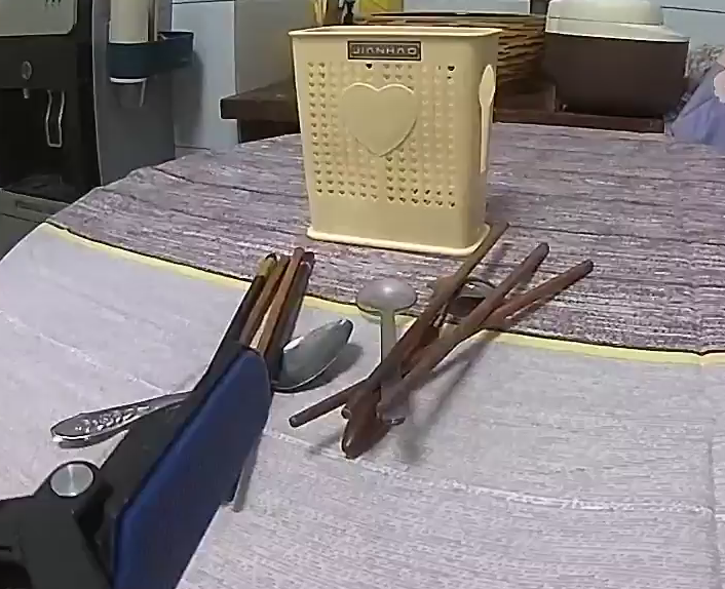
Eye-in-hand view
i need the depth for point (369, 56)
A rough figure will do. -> Around 16 in.
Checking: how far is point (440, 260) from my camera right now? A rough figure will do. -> Around 17 in.
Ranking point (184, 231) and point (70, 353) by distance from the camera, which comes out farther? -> Point (184, 231).
